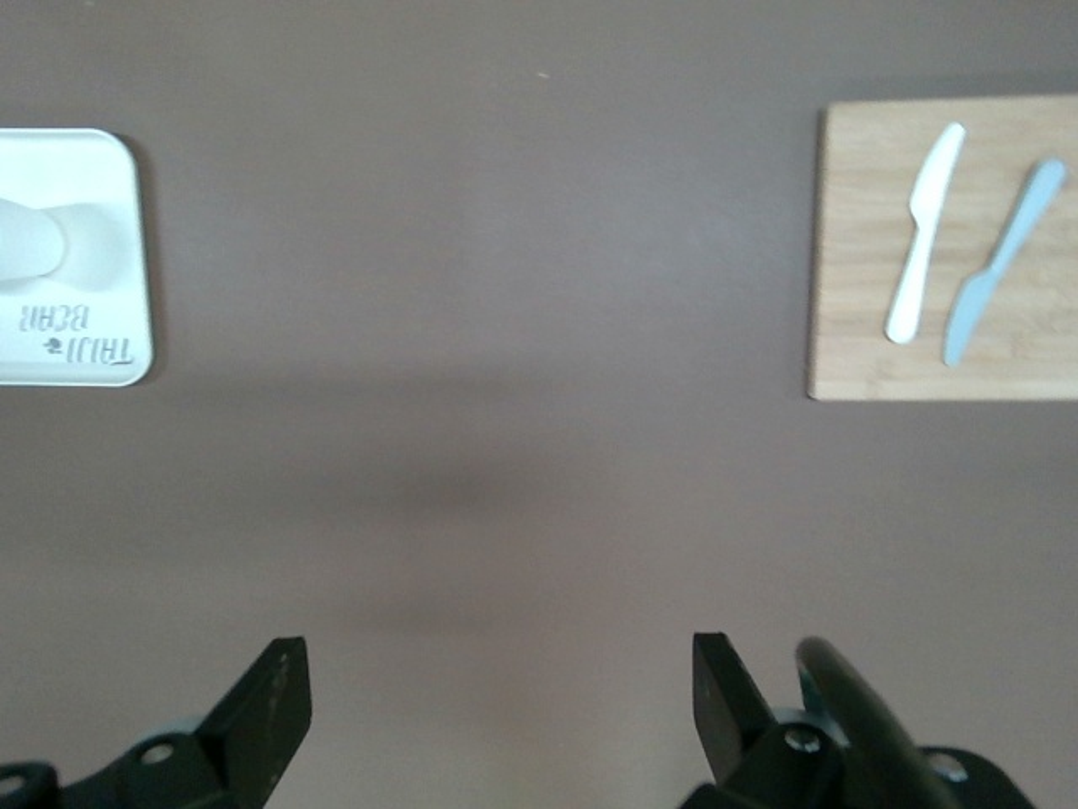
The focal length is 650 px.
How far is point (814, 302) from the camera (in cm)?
54.4
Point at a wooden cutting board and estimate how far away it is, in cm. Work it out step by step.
Location: (1023, 346)
Edge pixels: (943, 100), (943, 398)
Size in the image = 398 - 100 = 298 px
Physical size ≈ 23.9 cm
Distance from the camera = focal length * physical size / size in the image = 650 * 23.9 / 298 = 52.1 cm
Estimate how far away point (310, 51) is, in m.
0.54
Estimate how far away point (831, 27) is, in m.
0.51
